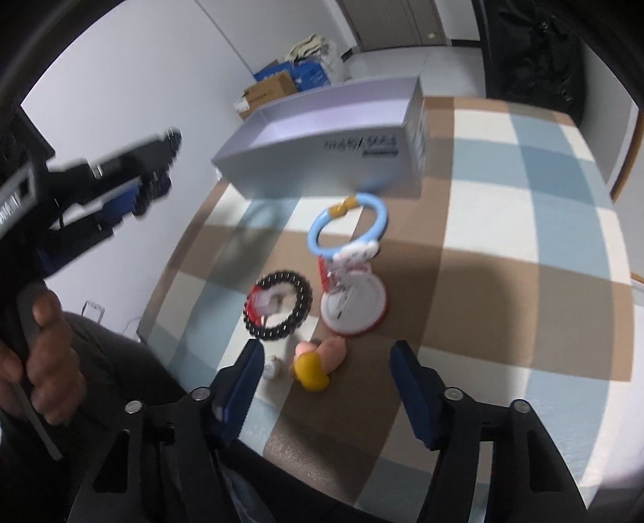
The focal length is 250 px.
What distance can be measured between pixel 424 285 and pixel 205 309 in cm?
17.4

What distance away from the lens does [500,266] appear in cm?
11.8

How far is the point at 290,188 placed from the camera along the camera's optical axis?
20.3 cm

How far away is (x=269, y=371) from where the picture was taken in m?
0.14

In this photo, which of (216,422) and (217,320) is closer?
(216,422)

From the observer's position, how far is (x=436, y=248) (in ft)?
0.46

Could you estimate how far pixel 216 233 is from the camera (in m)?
0.24

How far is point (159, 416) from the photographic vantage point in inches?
2.37

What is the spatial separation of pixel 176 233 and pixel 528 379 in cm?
113.5

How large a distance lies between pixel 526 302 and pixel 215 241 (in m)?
0.26

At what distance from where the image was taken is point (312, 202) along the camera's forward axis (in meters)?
0.20

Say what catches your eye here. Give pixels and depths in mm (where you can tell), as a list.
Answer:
- blue ring bracelet (348, 229)
- red-rimmed badge (356, 306): 141 mm

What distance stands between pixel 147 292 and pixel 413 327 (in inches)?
41.85

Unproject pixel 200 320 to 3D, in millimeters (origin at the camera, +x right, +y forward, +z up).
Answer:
(-111, 192, -35)

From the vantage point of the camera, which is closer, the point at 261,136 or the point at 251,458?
the point at 251,458

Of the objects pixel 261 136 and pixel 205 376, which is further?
pixel 261 136

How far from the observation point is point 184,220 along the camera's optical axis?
920 millimetres

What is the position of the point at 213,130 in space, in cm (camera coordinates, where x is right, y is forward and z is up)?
(-52.7, 89.4, 68.3)
